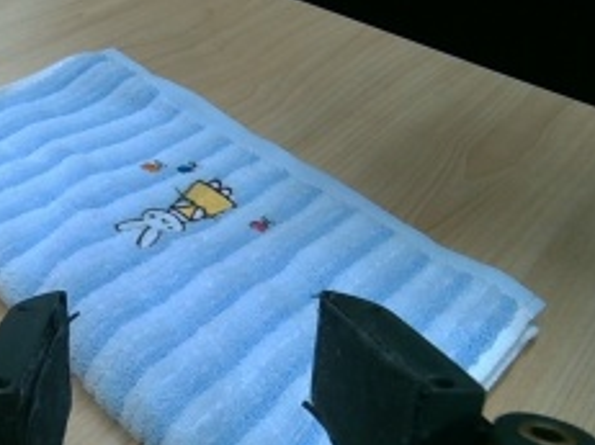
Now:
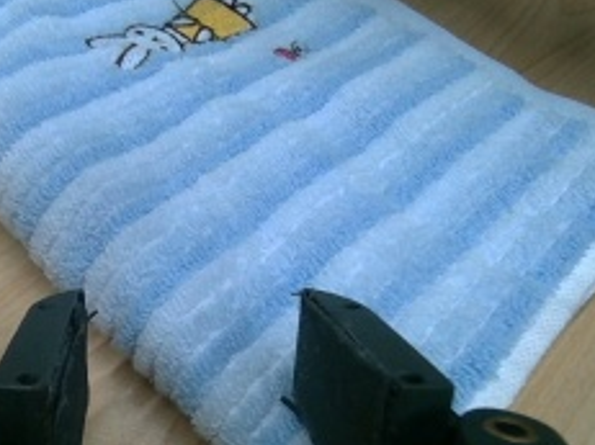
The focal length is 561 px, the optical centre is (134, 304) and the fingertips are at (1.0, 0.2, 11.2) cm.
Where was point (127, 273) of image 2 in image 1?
[152, 400]
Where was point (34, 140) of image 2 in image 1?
[85, 306]
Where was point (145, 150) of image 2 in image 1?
[160, 309]
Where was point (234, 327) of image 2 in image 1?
[223, 434]
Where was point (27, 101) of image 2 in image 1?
[78, 278]
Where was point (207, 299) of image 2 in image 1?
[205, 416]
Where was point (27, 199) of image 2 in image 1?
[81, 348]
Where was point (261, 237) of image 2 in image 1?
[241, 370]
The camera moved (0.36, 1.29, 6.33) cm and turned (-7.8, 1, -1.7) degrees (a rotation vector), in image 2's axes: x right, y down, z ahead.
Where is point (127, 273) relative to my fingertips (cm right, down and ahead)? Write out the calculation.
In image 1: (152, 400)
Lens distortion: small
With the camera's turn undone = (152, 400) rotated by (7.8, -1, 1.7) degrees = (140, 323)
Parallax in y = 323 − 273 = 50 px
Pixels from centre = 323 − 304 = 19 px
Depth = (focal length × move down − pixels from centre × move ahead) ÷ parallax = (561 × 1.29 − 19 × 6.33) ÷ 50 = (723.69 − 120.27) ÷ 50 = 603.42 ÷ 50 = 12.1 cm
Right of the camera = (x − centre x) × depth ÷ focal length = (127 − 134) × 12.1 ÷ 561 = -0.2 cm
Down from the camera = (y − centre y) × depth ÷ focal length = (273 − 304) × 12.1 ÷ 561 = -0.7 cm
Offset = (right, down, depth) − fingertips = (-0.2, -0.7, 12.1) − (1.0, 0.2, 11.2) = (-1.2, -0.9, 0.9) cm
Is that point where the fingertips would close? maybe
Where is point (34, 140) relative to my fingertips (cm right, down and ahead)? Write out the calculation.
In image 1: (85, 306)
Lens distortion: small
With the camera's turn undone = (85, 306) rotated by (7.8, -1, 1.7) degrees = (76, 228)
Parallax in y = 228 − 140 = 88 px
Pixels from centre = 228 − 304 = -76 px
Depth = (focal length × move down − pixels from centre × move ahead) ÷ parallax = (561 × 1.29 − (-76) × 6.33) ÷ 88 = (723.69 − (-481.08)) ÷ 88 = 1204.77 ÷ 88 = 13.7 cm
Right of the camera = (x − centre x) × depth ÷ focal length = (34 − 134) × 13.7 ÷ 561 = -2.4 cm
Down from the camera = (y − centre y) × depth ÷ focal length = (140 − 304) × 13.7 ÷ 561 = -4.0 cm
Offset = (right, down, depth) − fingertips = (-2.4, -4.0, 13.7) − (1.0, 0.2, 11.2) = (-3.4, -4.2, 2.5) cm
Is that point where the fingertips would close? no
